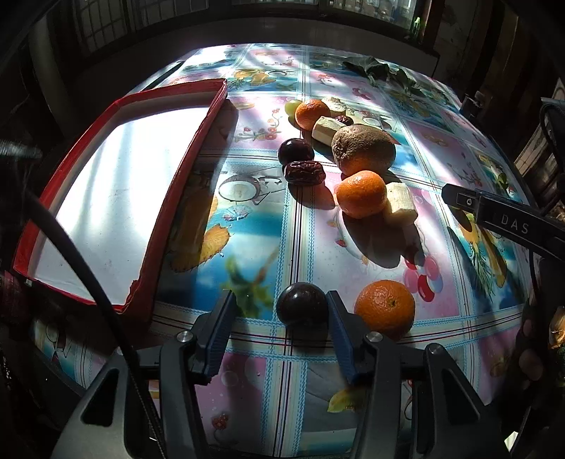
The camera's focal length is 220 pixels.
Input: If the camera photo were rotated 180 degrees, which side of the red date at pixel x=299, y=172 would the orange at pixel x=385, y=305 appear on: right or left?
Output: Left.
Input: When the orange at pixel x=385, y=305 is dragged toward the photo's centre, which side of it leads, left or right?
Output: Left.
